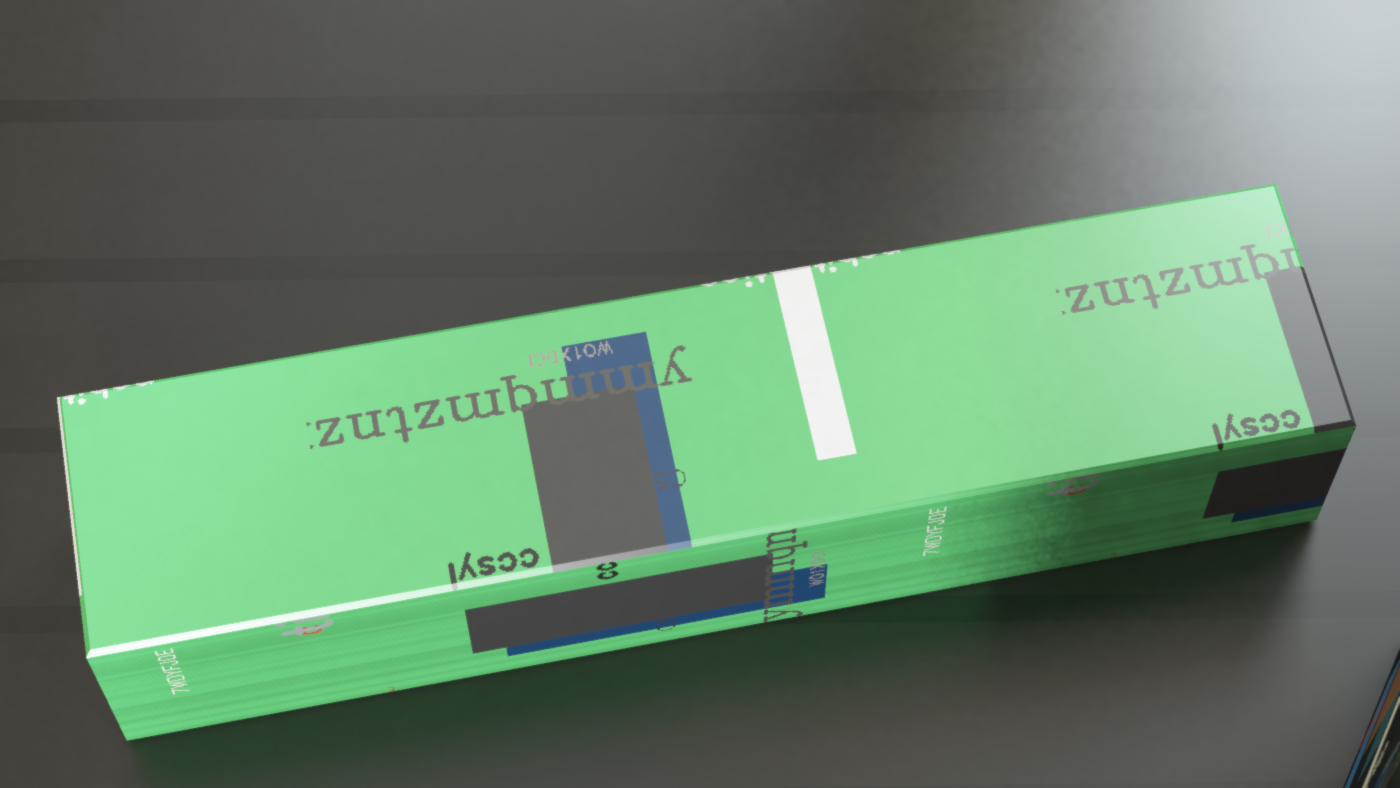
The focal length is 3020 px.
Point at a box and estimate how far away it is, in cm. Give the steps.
Location: (697, 460)
Edge pixels: (77, 571), (1331, 350)
Size in the image = √((1331 − 77)² + (571 − 350)²) = 1273 px
Physical size ≈ 19.6 cm
Depth = focal length × physical size ÷ size in the image = 3020 × 19.6 ÷ 1273 = 46.5 cm
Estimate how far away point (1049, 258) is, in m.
0.479
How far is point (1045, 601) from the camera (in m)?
0.491
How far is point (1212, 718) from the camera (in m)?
0.482
